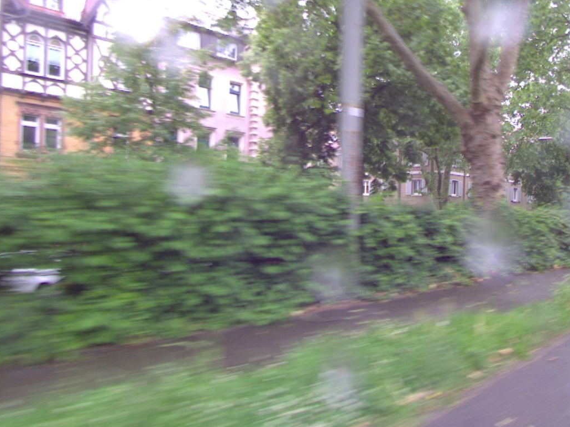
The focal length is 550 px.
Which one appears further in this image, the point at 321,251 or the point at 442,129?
the point at 442,129

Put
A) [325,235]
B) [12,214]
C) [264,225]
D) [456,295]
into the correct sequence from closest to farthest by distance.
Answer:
[12,214], [264,225], [325,235], [456,295]

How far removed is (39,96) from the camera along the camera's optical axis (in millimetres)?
28925

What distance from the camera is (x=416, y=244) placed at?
9111 millimetres

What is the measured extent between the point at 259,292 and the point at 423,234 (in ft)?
11.0

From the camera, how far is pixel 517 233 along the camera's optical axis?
1130 cm

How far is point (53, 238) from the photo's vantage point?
209 inches

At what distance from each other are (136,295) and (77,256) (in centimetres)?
72

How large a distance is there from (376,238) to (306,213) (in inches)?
60.7

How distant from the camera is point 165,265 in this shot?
621cm

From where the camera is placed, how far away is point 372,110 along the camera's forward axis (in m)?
24.5

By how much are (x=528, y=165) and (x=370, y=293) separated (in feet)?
130

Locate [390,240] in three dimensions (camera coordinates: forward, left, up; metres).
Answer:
(8.62, -1.69, -0.42)

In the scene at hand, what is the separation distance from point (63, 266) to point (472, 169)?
8.90 meters

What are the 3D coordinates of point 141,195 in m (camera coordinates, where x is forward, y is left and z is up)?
(6.35, 1.61, 0.20)

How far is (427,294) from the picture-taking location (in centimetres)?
876

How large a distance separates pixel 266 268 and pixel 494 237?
5891mm

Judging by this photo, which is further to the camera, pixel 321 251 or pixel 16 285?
pixel 321 251

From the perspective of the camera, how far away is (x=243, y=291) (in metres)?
6.84

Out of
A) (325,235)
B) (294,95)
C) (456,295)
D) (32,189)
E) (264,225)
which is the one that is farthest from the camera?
(294,95)

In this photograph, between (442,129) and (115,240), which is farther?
(442,129)

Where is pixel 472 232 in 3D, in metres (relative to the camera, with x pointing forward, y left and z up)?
(10.35, -3.63, -0.36)

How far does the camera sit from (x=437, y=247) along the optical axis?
1016cm
